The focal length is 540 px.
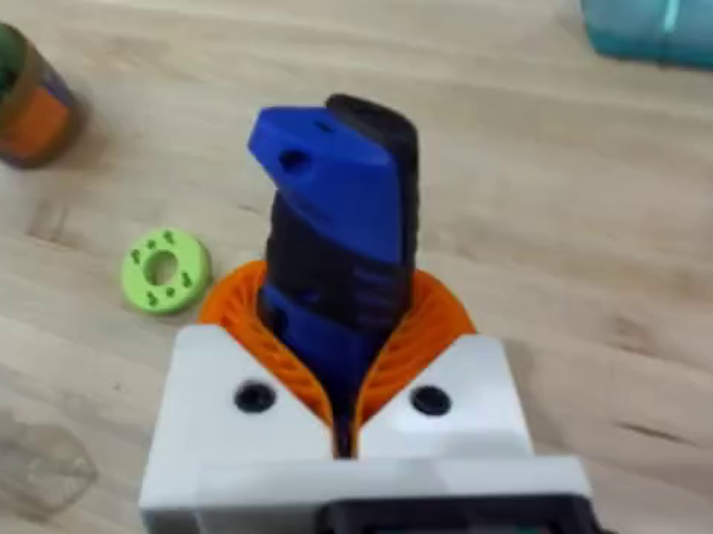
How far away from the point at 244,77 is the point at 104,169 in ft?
0.632

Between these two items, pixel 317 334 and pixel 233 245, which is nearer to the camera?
pixel 317 334

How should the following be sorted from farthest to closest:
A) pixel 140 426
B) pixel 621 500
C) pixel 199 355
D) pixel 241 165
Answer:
pixel 241 165, pixel 140 426, pixel 621 500, pixel 199 355

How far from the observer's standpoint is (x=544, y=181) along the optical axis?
20.48 inches

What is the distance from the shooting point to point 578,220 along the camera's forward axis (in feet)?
1.652

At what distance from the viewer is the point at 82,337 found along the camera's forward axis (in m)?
0.544

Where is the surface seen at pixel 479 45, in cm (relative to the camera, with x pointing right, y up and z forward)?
(12.9, 23.5, 57.9)

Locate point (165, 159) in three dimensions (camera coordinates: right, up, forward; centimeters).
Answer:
(-21.5, 12.2, 60.0)

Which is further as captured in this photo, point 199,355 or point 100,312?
point 100,312

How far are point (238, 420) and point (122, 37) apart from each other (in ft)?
2.243

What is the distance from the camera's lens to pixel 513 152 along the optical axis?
535 millimetres

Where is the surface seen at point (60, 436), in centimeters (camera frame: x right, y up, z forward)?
(-28.7, -16.5, 51.3)

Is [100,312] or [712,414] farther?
[100,312]

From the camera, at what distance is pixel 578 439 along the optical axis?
445 millimetres

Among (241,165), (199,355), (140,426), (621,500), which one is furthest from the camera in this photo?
(241,165)

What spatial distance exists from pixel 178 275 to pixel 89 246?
0.427 feet

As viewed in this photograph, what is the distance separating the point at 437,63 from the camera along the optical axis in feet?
1.906

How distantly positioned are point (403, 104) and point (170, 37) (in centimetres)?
31.5

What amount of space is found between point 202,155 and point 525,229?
348mm

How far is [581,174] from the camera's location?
20.35 inches

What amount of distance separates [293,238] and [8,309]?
54.6 cm

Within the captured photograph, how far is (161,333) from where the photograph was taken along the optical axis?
0.531 m

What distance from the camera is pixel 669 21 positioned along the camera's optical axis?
492mm
